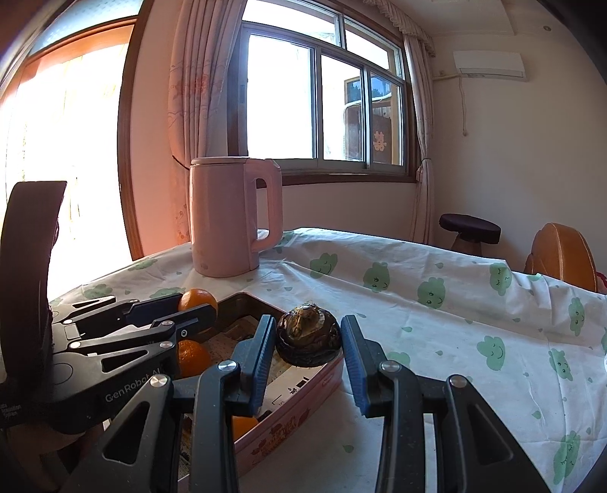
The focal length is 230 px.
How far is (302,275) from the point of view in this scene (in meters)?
0.392

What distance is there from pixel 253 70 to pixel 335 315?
1.390 metres

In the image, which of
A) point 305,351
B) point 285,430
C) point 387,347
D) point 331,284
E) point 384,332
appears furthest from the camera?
point 331,284

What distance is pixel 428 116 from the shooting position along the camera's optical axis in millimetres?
1673

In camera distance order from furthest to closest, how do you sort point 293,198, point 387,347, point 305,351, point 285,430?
point 293,198
point 387,347
point 285,430
point 305,351

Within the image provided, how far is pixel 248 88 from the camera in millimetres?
1002

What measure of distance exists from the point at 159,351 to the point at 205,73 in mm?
1099

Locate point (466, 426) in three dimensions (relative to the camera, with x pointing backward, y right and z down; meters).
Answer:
(-0.041, 0.045, 0.047)

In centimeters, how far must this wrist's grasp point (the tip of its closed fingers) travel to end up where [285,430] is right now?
9.0

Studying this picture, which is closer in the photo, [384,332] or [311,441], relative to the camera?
[311,441]

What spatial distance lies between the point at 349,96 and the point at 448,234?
154.7 centimetres

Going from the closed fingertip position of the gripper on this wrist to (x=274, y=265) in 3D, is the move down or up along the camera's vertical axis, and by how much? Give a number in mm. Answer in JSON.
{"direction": "up", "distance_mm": 29}

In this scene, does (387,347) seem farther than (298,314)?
Yes

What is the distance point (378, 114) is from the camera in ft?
5.496

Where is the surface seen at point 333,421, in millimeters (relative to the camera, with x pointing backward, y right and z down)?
(-159, 22, 133)

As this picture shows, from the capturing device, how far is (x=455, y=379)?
0.061 meters

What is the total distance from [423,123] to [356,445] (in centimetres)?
237.3

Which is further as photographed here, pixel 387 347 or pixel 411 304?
pixel 411 304

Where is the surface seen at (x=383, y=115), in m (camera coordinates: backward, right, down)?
(-1.719, 0.700, -1.317)

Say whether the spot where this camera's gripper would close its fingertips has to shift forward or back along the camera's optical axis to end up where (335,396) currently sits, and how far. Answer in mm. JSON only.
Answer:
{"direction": "forward", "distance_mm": 55}

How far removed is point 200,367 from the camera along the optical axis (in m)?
0.182

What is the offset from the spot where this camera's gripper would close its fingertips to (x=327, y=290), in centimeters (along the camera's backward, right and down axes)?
(-21.9, 3.1, 0.7)

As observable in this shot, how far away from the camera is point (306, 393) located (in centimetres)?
14.9

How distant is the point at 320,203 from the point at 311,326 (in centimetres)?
138.9

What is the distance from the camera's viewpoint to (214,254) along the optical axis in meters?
0.394

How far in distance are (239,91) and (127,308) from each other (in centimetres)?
119.7

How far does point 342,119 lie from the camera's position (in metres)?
1.471
